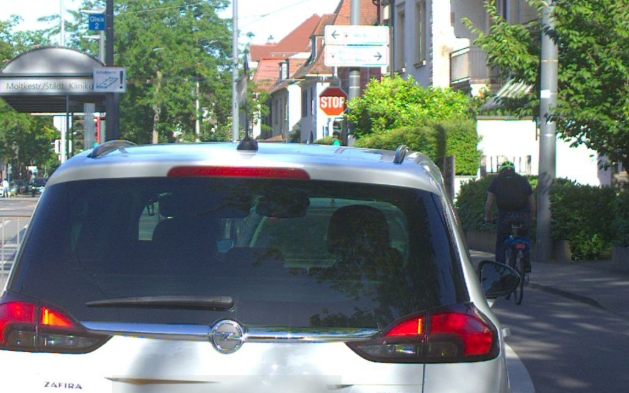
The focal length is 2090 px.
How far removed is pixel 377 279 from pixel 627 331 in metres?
15.1

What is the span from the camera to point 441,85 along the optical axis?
69255 mm

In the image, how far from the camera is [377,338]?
21.2ft

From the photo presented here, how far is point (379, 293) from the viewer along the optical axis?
6442mm

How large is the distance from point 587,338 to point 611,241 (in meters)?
14.1

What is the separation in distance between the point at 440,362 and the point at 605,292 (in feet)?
67.3

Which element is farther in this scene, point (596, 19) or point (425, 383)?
point (596, 19)

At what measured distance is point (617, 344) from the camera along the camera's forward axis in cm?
1957

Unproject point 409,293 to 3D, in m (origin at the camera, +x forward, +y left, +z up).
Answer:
(6.42, -0.29, -0.29)

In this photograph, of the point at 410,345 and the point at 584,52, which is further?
the point at 584,52

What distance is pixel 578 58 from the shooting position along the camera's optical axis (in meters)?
35.1

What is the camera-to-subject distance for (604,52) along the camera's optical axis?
3501 cm

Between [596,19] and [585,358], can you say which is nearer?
[585,358]

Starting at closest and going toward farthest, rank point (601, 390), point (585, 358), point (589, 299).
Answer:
point (601, 390) < point (585, 358) < point (589, 299)

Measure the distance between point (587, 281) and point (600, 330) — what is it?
27.8 feet

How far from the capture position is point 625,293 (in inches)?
1047

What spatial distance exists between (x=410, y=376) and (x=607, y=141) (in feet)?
104

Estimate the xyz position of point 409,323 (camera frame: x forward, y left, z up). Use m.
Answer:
(6.44, -0.29, -0.39)

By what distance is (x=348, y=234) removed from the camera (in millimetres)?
6481

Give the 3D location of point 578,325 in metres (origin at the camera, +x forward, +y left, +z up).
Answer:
(22.11, -2.77, -1.34)

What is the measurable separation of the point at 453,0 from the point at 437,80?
3791 millimetres

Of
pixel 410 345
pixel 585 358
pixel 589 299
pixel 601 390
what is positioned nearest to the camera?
pixel 410 345

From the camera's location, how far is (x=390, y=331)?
6413mm
